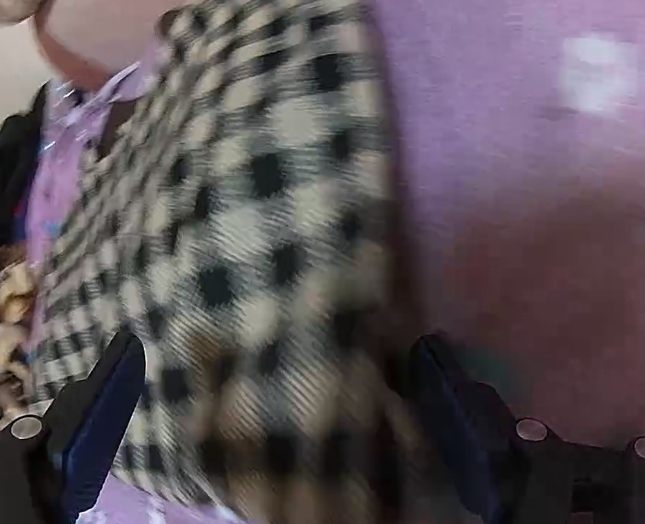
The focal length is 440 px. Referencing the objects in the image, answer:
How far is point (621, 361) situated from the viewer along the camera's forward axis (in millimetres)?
77

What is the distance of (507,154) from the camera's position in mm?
109

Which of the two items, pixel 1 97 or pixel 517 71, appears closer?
pixel 517 71

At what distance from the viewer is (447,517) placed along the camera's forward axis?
0.312 feet

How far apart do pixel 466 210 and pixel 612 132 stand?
0.151 ft

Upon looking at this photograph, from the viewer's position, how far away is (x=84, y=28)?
1.584 feet

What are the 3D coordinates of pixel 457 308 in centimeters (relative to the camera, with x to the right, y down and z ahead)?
(3.5, 1.2, 11.2)

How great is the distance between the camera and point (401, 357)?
0.386ft

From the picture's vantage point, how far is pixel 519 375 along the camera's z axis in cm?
9.4

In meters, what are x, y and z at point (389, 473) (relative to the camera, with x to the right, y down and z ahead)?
(0.019, 0.057, 0.108)

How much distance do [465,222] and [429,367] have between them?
41 millimetres

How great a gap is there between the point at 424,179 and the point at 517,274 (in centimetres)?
4.3

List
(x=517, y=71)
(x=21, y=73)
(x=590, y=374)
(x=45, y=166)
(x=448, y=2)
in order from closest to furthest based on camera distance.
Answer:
(x=590, y=374)
(x=517, y=71)
(x=448, y=2)
(x=45, y=166)
(x=21, y=73)

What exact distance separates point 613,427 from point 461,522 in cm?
4.3

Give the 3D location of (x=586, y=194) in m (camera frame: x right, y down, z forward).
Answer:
(0.063, -0.014, 0.090)

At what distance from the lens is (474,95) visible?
11.9 centimetres

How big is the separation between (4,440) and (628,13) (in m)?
0.174

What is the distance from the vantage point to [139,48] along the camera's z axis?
518 millimetres

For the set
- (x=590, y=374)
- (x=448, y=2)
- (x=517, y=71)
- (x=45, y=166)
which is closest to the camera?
(x=590, y=374)

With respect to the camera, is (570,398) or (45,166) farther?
(45,166)

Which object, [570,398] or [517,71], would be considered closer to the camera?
[570,398]

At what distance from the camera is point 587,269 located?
87 mm

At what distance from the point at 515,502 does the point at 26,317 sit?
29.18 inches
